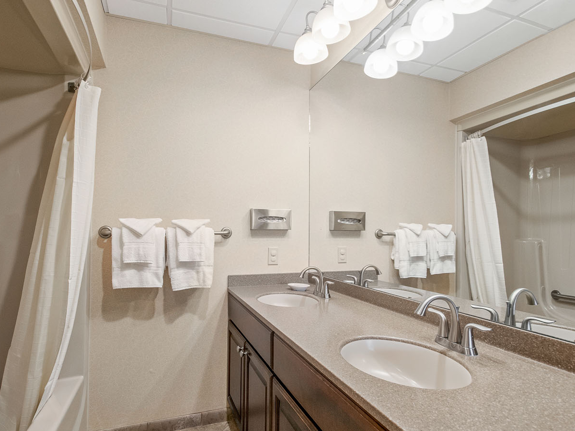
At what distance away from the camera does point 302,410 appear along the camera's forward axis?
1.02 m

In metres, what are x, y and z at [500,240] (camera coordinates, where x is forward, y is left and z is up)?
(1.08, -0.69, -0.08)

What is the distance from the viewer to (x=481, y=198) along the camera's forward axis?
1.14 metres

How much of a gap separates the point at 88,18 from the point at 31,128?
0.62 meters

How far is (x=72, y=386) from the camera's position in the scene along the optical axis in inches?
61.9

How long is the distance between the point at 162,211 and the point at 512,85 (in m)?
1.70

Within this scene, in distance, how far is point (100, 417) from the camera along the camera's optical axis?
1.79 m

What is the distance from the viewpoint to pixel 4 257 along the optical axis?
1.64 metres

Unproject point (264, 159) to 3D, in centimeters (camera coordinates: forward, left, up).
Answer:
(213, 14, 36)

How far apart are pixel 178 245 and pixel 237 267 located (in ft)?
1.35

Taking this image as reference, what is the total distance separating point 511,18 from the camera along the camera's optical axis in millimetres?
997

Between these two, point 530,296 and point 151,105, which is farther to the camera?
point 151,105

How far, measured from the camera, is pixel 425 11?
133 centimetres

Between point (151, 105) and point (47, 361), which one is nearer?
point (47, 361)

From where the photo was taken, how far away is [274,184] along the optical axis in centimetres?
215

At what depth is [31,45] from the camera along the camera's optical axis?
1401mm

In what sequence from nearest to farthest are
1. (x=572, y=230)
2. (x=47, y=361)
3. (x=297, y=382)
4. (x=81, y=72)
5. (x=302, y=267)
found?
(x=572, y=230), (x=297, y=382), (x=47, y=361), (x=81, y=72), (x=302, y=267)

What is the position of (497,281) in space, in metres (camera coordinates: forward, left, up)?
(1.09, -0.68, -0.22)

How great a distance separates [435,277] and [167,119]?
163 cm

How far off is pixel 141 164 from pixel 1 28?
79 cm

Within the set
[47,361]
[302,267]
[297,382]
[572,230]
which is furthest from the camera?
[302,267]

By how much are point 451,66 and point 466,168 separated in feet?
1.30
